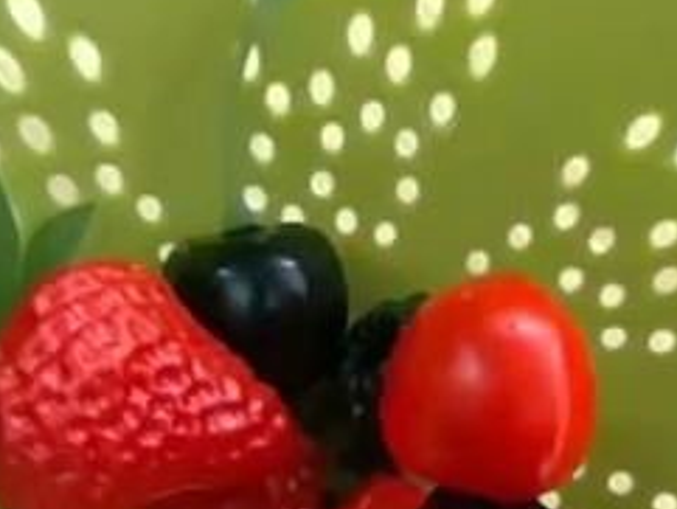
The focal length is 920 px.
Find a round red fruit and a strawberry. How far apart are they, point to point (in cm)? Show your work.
Round red fruit: pixel (484, 386), depth ~ 10.0 cm
Strawberry: pixel (105, 400), depth ~ 9.9 cm
Gap across the image ~ 4.1 cm
Depth gap = 10.0 - 9.9 = 0.1 cm
Total distance = sqrt(gap across the image**2 + depth gap**2) = sqrt(4.1**2 + 0.1**2) = 4.1 cm
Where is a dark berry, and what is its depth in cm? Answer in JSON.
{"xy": [265, 296], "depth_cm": 11.7}
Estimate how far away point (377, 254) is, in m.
0.139
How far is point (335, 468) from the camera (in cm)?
12.1
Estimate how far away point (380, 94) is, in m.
0.127
